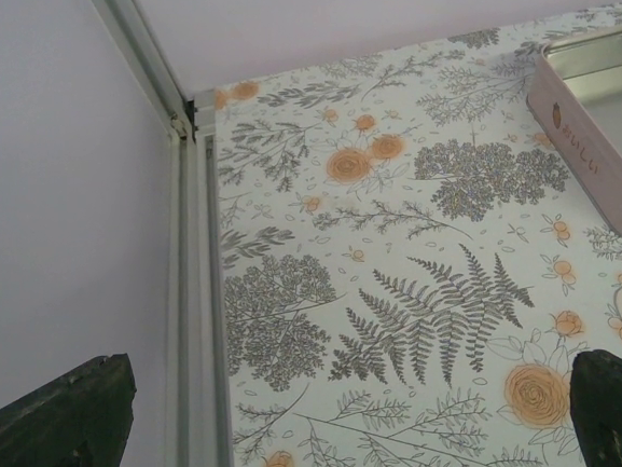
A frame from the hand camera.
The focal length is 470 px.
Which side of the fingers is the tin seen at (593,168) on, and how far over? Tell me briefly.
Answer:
Around 19.5 cm to the right.
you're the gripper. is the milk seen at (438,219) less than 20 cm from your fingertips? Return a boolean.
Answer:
I can't tell, because I don't see any milk.
